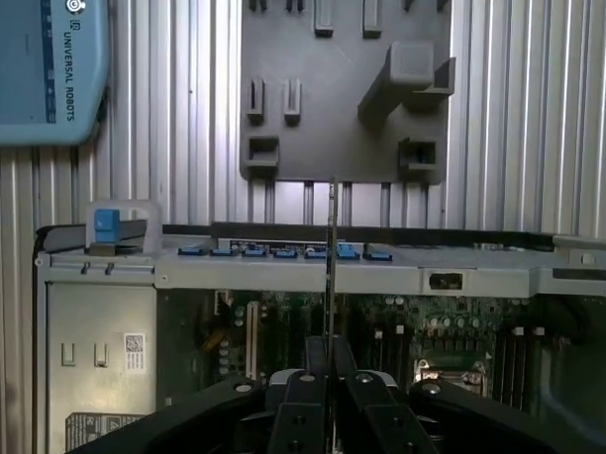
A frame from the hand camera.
**Question:** Where along the depth axis is the spot at pixel x=395, y=95, counting from the camera in metres?
**Answer:** 0.283 m

**Question:** How far does the spot at pixel x=130, y=41 lie from the point of view of this shot in metres?
**Answer:** 0.387 m

**Question:** If you stretched a string from the spot at pixel x=392, y=414 straight to the spot at pixel x=554, y=46, how long would it be in metres?
**Answer:** 0.452 m

**Question:** Who's farther from the camera here, the spot at pixel x=415, y=75 or the spot at pixel x=554, y=46?
**Answer:** the spot at pixel x=554, y=46

**Question:** Out of the spot at pixel x=392, y=414 and the spot at pixel x=599, y=125, which is closer in?
**Answer:** the spot at pixel x=392, y=414

**Question:** Can you estimate how far the spot at pixel x=381, y=302 is from the spot at pixel x=130, y=41 in metres?
**Answer:** 0.362 m

**Question:** i need the depth for the spot at pixel x=381, y=302
(Unit: metres)
**Answer:** 0.385 m

